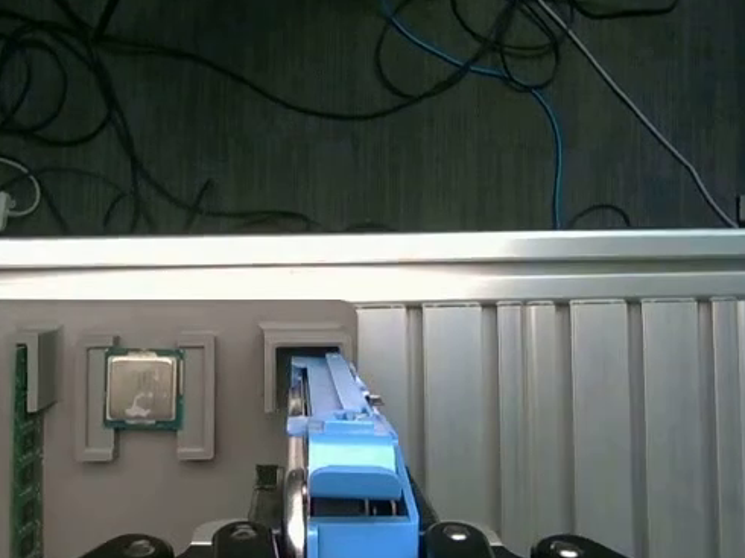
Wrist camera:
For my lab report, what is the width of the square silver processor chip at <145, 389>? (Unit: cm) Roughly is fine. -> 3 cm
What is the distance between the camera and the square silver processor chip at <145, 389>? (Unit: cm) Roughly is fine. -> 28 cm
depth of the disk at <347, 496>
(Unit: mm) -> 118 mm
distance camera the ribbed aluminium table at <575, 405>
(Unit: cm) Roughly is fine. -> 31 cm
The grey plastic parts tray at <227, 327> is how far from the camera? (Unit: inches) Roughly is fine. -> 12 in
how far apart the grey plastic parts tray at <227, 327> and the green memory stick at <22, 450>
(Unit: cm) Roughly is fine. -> 11 cm
